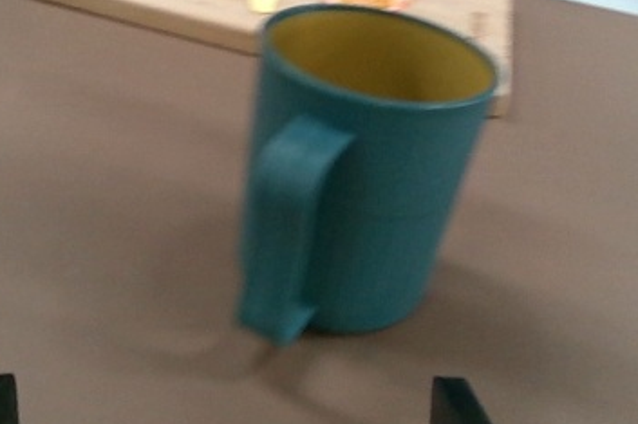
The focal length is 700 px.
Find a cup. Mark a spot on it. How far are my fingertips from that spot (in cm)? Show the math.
Where the fingertips would meet: at (223, 416), depth ≈ 16.4 cm
Cup: at (362, 181), depth ≈ 21.5 cm
Forward = object depth - fingertip depth = 21.5 - 16.4 = 5.1 cm
Right of the fingertips ≈ 3.9 cm
Down from the fingertips ≈ -5.3 cm
Total distance = √(forward² + right² + down²) = √(5.1² + 3.9² + (-5.3)²) = 8.3 cm
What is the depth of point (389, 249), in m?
0.233
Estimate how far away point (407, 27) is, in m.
0.266
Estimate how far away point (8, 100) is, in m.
0.363
